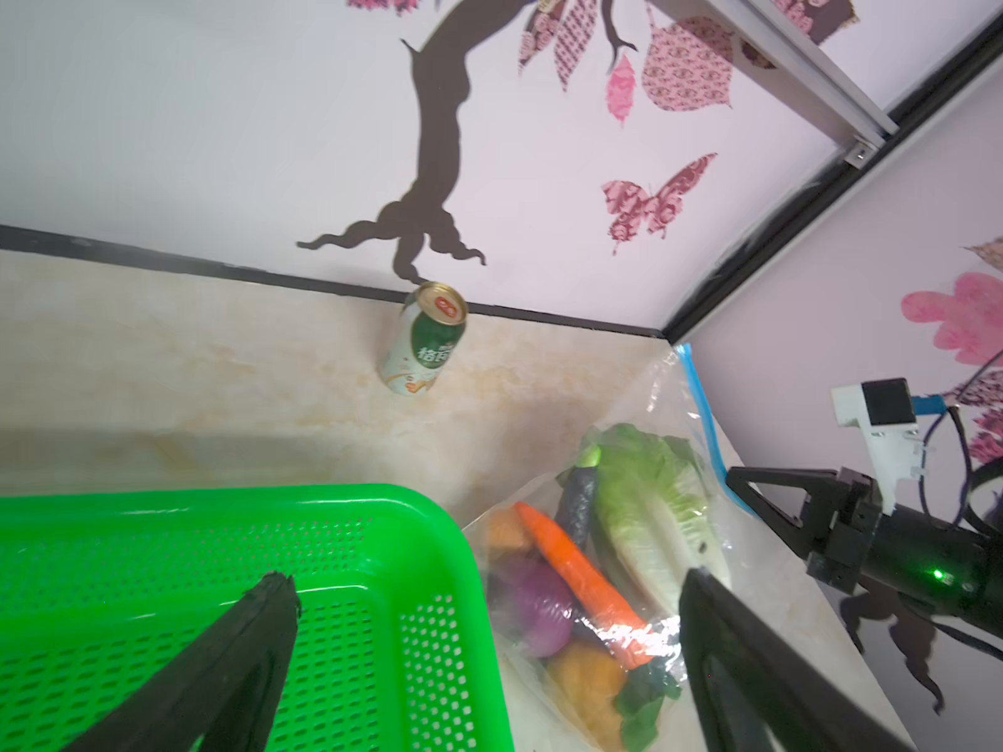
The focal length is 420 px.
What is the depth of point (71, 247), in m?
0.399
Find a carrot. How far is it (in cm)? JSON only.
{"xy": [612, 615], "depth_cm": 29.0}
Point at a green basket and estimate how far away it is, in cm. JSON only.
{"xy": [39, 601], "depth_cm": 23.6}
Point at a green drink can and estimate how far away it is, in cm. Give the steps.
Position in the image: (432, 319)
Edge pixels: (396, 392), (449, 287)
Size in the image = √((449 − 396)² + (392 − 287)²) = 118 px
True size ≈ 11.9 cm
Distance = focal length × true size ÷ size in the image = 420 × 11.9 ÷ 118 = 42.4 cm
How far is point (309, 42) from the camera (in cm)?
36.4
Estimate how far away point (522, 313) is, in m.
0.704
